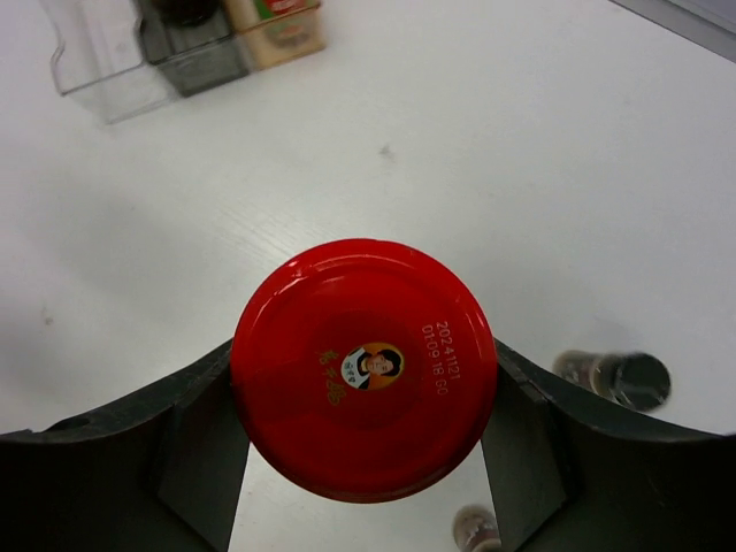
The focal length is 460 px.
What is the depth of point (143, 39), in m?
0.39
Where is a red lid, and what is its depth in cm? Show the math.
Pixel: (363, 359)
Opposite edges: (231, 370), (496, 370)
Span in pixels = 496 − 231 = 265 px
Real span ≈ 6.4 cm
Distance = focal length × real span / span in pixels = 460 × 6.4 / 265 = 11.1 cm
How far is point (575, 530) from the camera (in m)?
0.07
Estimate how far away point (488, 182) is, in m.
0.43
